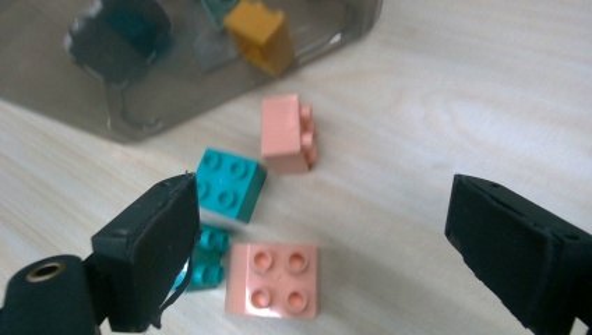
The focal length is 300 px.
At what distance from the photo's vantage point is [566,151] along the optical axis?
150mm

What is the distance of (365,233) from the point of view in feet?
0.510

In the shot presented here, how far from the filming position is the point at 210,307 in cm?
15.7

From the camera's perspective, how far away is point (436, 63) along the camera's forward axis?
0.588 feet

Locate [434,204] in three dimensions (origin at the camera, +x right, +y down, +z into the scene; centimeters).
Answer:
(7.1, 1.9, 15.4)

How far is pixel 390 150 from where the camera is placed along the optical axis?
0.548 ft

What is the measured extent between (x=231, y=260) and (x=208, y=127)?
88 millimetres

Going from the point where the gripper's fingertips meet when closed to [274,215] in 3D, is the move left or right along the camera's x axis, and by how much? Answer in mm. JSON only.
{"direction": "left", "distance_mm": 20}

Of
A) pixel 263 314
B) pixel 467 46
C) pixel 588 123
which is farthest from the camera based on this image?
pixel 467 46

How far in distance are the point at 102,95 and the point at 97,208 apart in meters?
0.080

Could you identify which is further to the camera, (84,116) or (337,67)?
(337,67)

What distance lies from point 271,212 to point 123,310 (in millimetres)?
107

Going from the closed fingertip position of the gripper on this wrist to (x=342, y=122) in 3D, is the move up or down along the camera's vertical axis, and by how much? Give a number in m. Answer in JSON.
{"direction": "up", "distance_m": 0.033}

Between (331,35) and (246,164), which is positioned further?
(331,35)

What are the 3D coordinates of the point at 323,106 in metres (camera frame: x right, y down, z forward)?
(0.017, -0.036, 0.183)

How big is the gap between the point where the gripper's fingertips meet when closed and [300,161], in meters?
0.042

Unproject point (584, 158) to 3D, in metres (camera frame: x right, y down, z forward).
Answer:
(0.142, -0.004, 0.148)

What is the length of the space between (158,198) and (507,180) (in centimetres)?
15.9

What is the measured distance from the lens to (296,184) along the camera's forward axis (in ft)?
0.559

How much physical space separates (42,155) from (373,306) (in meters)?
0.237

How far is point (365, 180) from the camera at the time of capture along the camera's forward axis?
0.539 feet

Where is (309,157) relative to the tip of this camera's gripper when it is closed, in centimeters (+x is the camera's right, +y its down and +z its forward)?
(-0.2, -1.2, 4.6)

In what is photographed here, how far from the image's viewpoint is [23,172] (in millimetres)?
210

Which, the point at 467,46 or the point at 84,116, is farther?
the point at 467,46

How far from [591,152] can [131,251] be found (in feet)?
0.656

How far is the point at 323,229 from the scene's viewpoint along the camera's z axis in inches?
6.29

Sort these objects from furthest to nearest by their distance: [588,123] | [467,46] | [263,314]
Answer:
[467,46], [588,123], [263,314]
